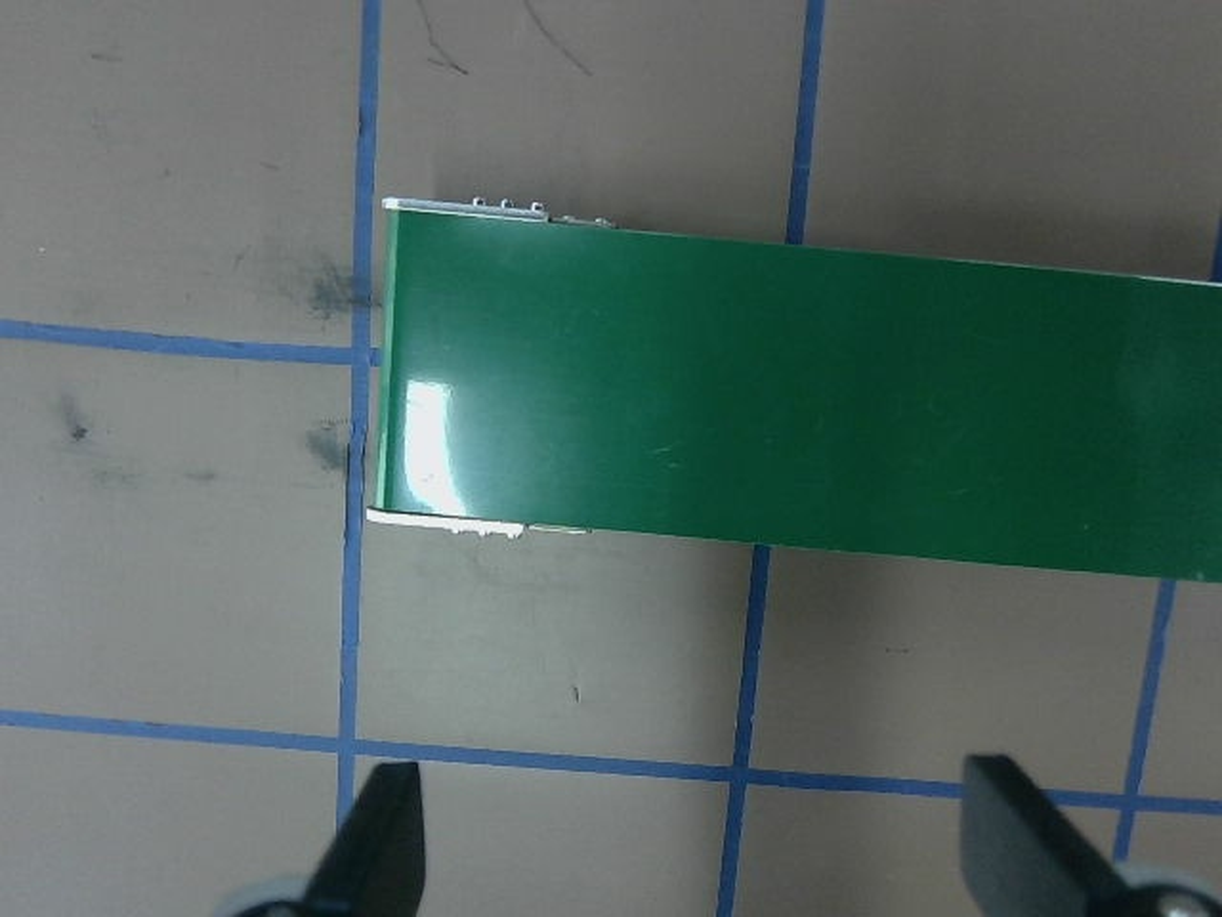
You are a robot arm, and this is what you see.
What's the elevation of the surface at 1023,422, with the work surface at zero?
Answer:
Roughly 2.8 in
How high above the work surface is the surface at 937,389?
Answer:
Roughly 2.8 in
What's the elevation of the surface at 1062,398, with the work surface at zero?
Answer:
Roughly 2.8 in
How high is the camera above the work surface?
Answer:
Roughly 20.1 in
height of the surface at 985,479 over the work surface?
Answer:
Roughly 2.9 in
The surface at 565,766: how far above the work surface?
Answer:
Roughly 0.0 in
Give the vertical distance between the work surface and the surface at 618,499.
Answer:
Roughly 2.9 in
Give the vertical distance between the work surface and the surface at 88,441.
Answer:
Roughly 0.0 in
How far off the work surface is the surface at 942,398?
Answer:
Roughly 2.8 in
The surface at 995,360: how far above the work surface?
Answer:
Roughly 2.8 in
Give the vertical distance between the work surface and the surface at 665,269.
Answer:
Roughly 2.8 in
